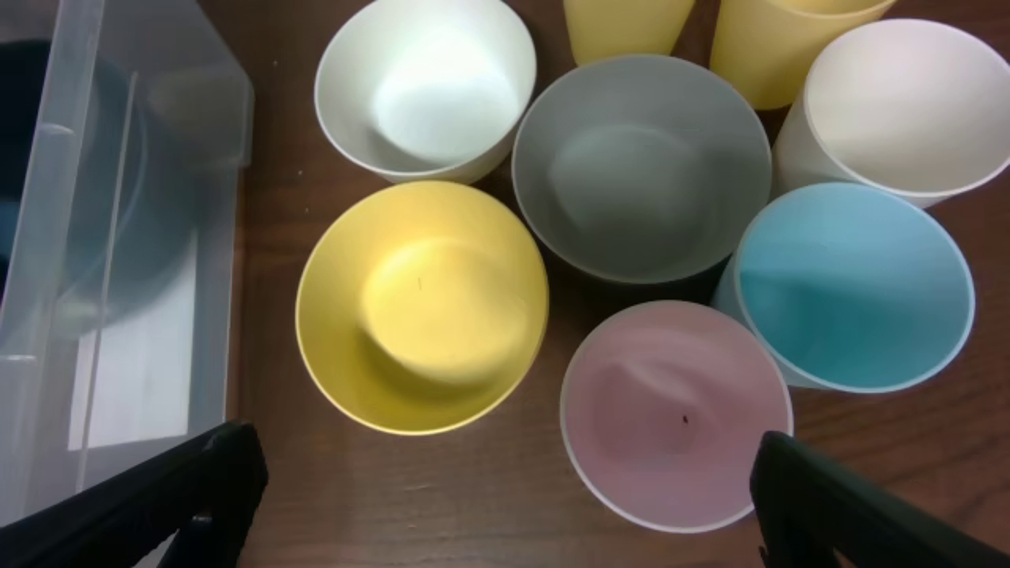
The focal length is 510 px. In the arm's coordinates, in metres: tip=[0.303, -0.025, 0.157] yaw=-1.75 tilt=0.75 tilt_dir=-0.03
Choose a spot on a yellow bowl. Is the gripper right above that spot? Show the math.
Yellow bowl: at (422, 306)
Spot straight below the gripper: (546, 454)
Gap right in the image ≈ -0.065 m
Gap up in the image ≈ 0.075 m
Image right, in the arm's axes = (cos(yaw), sin(yaw)) = (cos(-1.75), sin(-1.75)) = (-0.178, -0.984)
Image up, in the arm's axes = (-sin(yaw), cos(yaw)) = (0.984, -0.178)
Move = gap right × image right + gap up × image up = -0.065 × (-0.178, -0.984) + 0.075 × (0.984, -0.178) = (0.085, 0.051) m
New position = tip + move = (0.303, -0.025) + (0.085, 0.051) = (0.388, 0.026) m
Length of the move = √(0.085² + 0.051²) = 0.099 m
Lined up (within 0.02 m)? 0.099 ≥ 0.02, so no
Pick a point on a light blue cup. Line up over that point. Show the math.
Light blue cup: at (846, 289)
Spot straight below the gripper: (546, 454)
Gap right in the image ≈ 0.139 m
Gap up in the image ≈ 0.073 m
Image right, in the arm's axes = (cos(yaw), sin(yaw)) = (cos(-1.75), sin(-1.75)) = (-0.178, -0.984)
Image up, in the arm's axes = (-sin(yaw), cos(yaw)) = (0.984, -0.178)
Move = gap right × image right + gap up × image up = 0.139 × (-0.178, -0.984) + 0.073 × (0.984, -0.178) = (0.047, -0.150) m
New position = tip + move = (0.303, -0.025) + (0.047, -0.150) = (0.350, -0.175) m
Length of the move = √(0.047² + (-0.150)²) = 0.157 m
Lined up before moving (within 0.02 m)? 0.157 ≥ 0.02, so no
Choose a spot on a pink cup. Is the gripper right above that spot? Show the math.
Pink cup: at (674, 395)
Spot straight below the gripper: (546, 454)
Gap right in the image ≈ 0.063 m
Gap up in the image ≈ 0.028 m
Image right, in the arm's axes = (cos(yaw), sin(yaw)) = (cos(-1.75), sin(-1.75)) = (-0.178, -0.984)
Image up, in the arm's axes = (-sin(yaw), cos(yaw)) = (0.984, -0.178)
Move = gap right × image right + gap up × image up = 0.063 × (-0.178, -0.984) + 0.028 × (0.984, -0.178) = (0.016, -0.067) m
New position = tip + move = (0.303, -0.025) + (0.016, -0.067) = (0.319, -0.092) m
Length of the move = √(0.016² + (-0.067)²) = 0.069 m
Lined up (within 0.02 m)? 0.069 ≥ 0.02, so no
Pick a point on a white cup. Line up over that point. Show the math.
White cup: at (426, 76)
Spot straight below the gripper: (546, 454)
Gap right in the image ≈ -0.070 m
Gap up in the image ≈ 0.221 m
Image right, in the arm's axes = (cos(yaw), sin(yaw)) = (cos(-1.75), sin(-1.75)) = (-0.178, -0.984)
Image up, in the arm's axes = (-sin(yaw), cos(yaw)) = (0.984, -0.178)
Move = gap right × image right + gap up × image up = -0.070 × (-0.178, -0.984) + 0.221 × (0.984, -0.178) = (0.230, 0.030) m
New position = tip + move = (0.303, -0.025) + (0.230, 0.030) = (0.533, 0.005) m
Length of the move = √(0.230² + 0.030²) = 0.232 m
Lined up before moving (within 0.02 m)? 0.232 ≥ 0.02, so no
